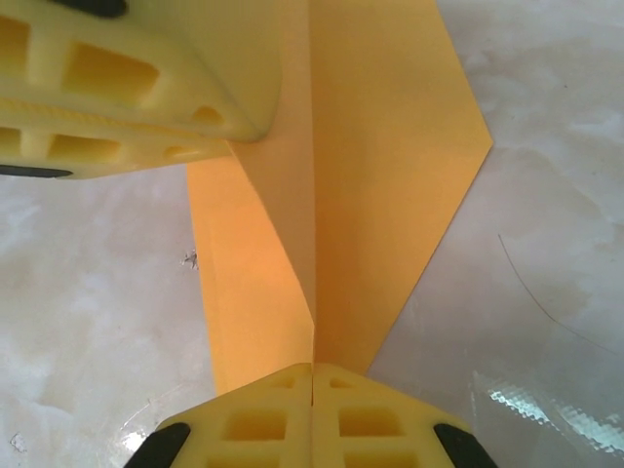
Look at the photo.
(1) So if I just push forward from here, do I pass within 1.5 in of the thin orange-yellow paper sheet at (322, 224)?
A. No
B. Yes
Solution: B
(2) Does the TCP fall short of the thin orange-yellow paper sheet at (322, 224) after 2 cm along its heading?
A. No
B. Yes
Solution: B
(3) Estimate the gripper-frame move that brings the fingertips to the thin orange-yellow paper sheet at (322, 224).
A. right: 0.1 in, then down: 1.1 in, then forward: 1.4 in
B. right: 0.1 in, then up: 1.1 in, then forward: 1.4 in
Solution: B
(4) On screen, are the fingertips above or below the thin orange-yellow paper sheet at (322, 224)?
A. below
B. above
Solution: A
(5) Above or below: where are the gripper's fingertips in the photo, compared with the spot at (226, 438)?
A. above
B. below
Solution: A
